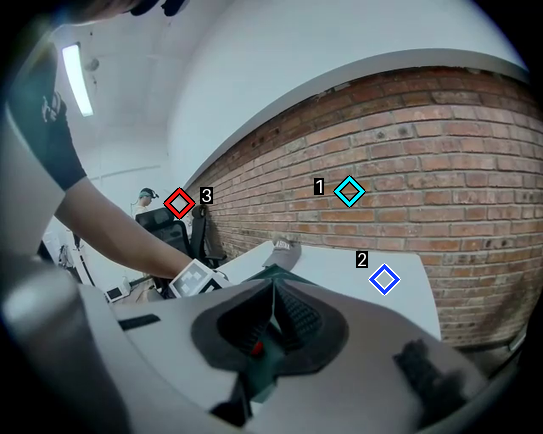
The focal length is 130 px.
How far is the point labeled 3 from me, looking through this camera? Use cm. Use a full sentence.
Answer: The point labeled 3 sits 234.4 cm from the camera.
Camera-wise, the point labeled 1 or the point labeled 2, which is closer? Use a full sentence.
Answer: Comparing the point labeled 1 and the point labeled 2, the smaller distance from the camera belongs to the point labeled 2.
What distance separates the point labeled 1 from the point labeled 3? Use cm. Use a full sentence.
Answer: A string stretched from the point labeled 1 to the point labeled 3 would measure 297.4 cm.
